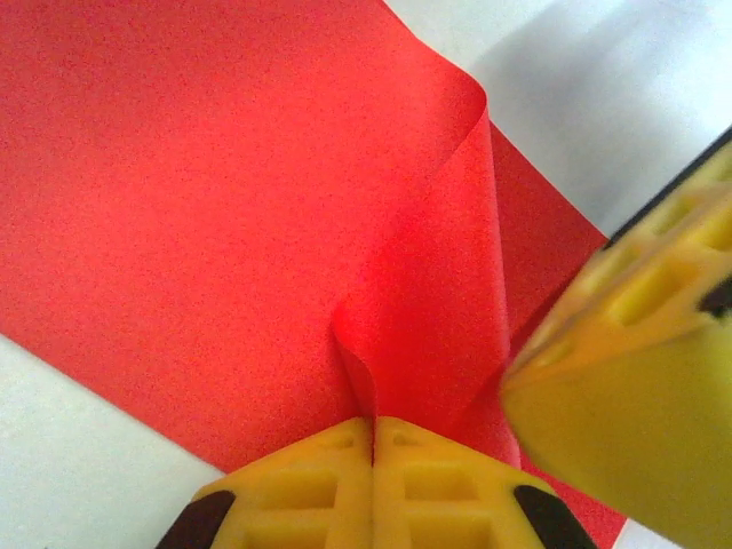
How far back from the lens is the spot at pixel (136, 85)? I need it in centimetres. A rough figure will do. Say it as you would aloud.
Answer:
eight centimetres
what is distance of the spot at pixel (77, 174) to the camera
I need it in centimetres. A rough figure will do. Say it as you would aloud.
Answer:
eight centimetres
Relative to the camera, is the spot at pixel (636, 259) farther off than the spot at pixel (686, 71)? True or false?
Answer:
false
please estimate depth for the spot at pixel (574, 460)
I need it in centimetres. A rough figure will do. Say it as you would aloud.
Answer:
seven centimetres
Depth estimate for the spot at pixel (217, 244), please. I need it in centimetres. A rough figure will do. Say it as you would aloud.
Answer:
nine centimetres
Depth to the spot at pixel (366, 355), please. I need it in centimetres. A rough figure will do. Say it as you would aloud.
Answer:
ten centimetres
